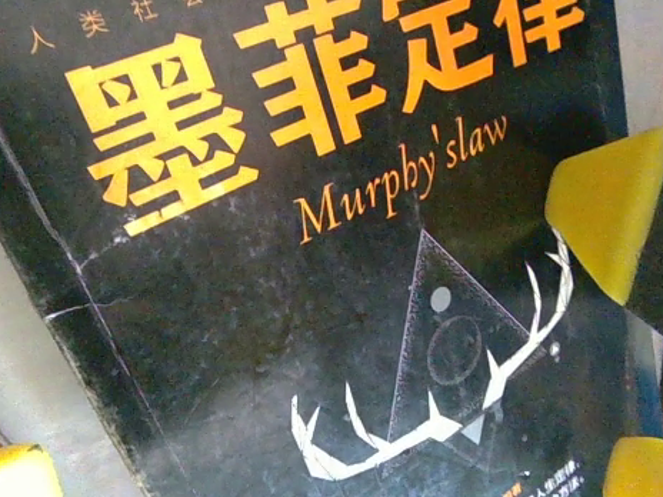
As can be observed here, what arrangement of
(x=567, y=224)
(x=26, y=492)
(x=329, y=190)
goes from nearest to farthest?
(x=26, y=492) < (x=329, y=190) < (x=567, y=224)

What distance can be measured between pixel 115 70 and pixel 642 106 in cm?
16.1

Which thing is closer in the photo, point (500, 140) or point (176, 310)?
point (176, 310)

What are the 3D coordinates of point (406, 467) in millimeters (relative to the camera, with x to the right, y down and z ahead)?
(18, 52, 132)

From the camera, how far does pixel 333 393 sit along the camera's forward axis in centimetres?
11.8

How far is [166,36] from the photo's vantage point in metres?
0.090

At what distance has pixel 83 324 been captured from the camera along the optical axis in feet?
0.298

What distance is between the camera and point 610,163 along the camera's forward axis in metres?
0.116

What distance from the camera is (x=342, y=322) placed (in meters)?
0.116

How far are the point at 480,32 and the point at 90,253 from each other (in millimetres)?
90

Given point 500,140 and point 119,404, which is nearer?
point 119,404

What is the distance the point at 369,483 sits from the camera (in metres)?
0.128

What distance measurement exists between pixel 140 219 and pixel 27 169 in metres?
0.018

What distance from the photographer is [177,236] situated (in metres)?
0.096

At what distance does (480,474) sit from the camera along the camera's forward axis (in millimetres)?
146

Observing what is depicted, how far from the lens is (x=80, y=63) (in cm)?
8.4

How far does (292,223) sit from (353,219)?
14mm

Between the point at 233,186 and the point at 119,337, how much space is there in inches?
1.28

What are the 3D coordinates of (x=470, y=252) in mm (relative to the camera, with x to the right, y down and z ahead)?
(32, 1, 131)

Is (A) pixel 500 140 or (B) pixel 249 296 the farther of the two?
(A) pixel 500 140

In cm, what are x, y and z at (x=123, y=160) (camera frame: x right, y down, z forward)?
(-3.3, -1.4, 9.0)

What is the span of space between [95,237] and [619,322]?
0.477 feet

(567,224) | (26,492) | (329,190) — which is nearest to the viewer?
(26,492)
